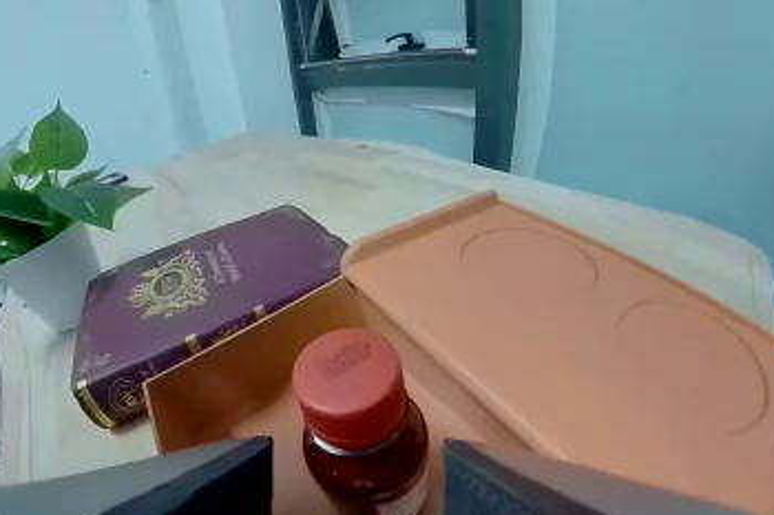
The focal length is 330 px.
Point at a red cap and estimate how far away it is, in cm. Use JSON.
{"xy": [348, 381], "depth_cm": 8.5}
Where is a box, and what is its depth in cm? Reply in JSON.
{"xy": [191, 295], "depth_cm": 23.8}
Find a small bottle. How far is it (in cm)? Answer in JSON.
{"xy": [368, 436], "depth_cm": 8.5}
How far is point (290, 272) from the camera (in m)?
0.25
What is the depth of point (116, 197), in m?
0.24
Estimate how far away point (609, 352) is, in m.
0.13
